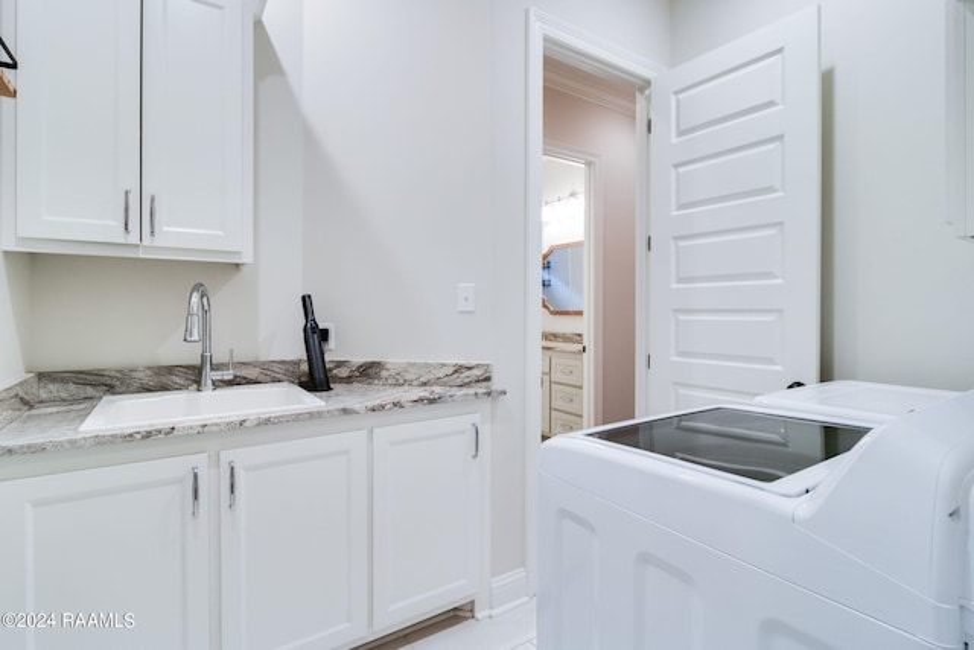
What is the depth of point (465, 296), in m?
1.879
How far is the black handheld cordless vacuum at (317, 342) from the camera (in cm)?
173.8
